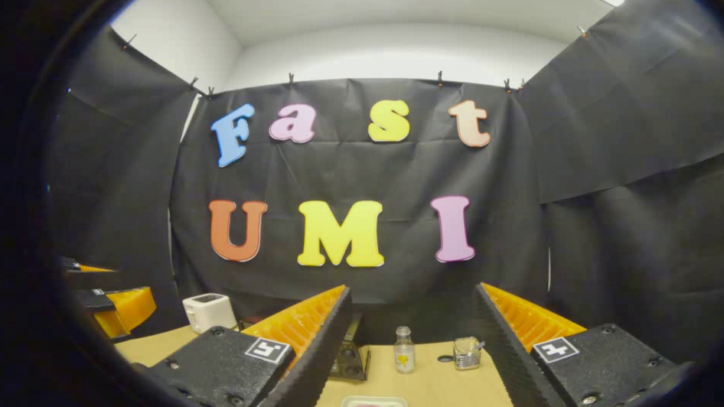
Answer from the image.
### Compute the depth difference, pixel (474,278) minus the oven at pixel (348,359). (in inches) Digits only.
14.7

### What distance separates pixel (479,243) from the camera? (in inches) Digits only.
36.5

### How much is the distance from pixel (465,35) to the oven at pixel (348,359)? (in inches) Digits only.
108.5

### How far away from the viewer does pixel (465,35) sit? (in inches) Digits only.
66.1

